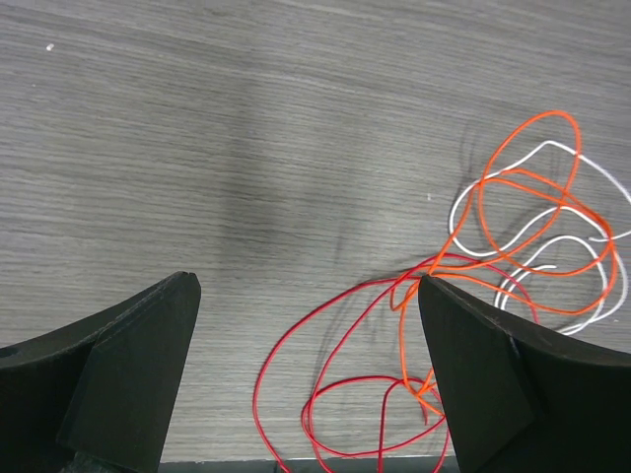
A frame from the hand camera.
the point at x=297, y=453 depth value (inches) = 9.4
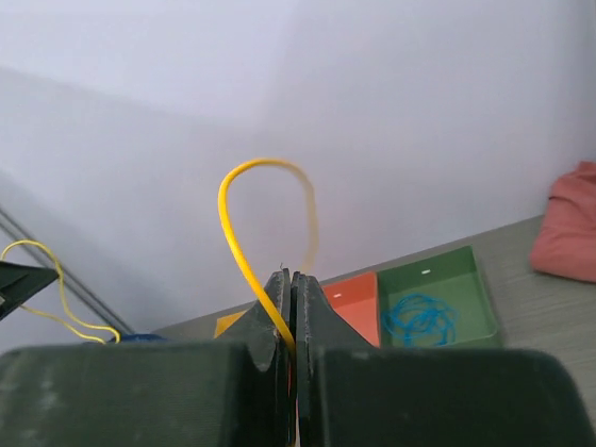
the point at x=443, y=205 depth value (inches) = 32.0
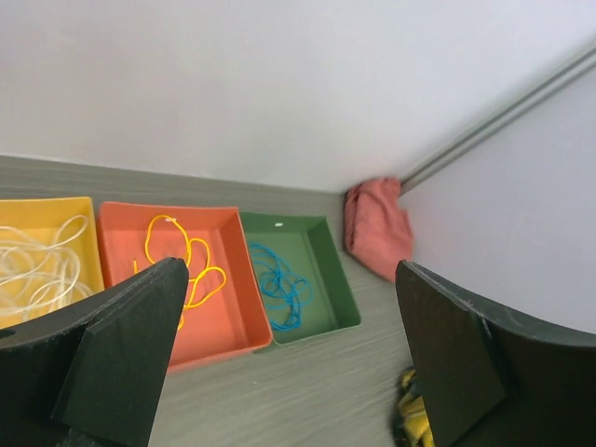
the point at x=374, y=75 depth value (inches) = 19.9
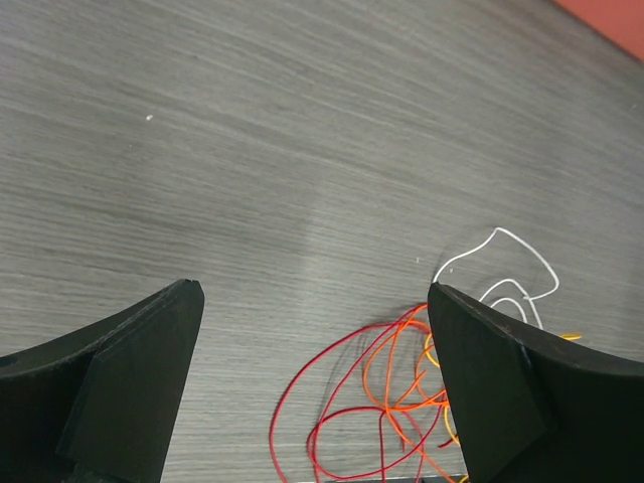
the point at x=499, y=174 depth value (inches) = 12.7
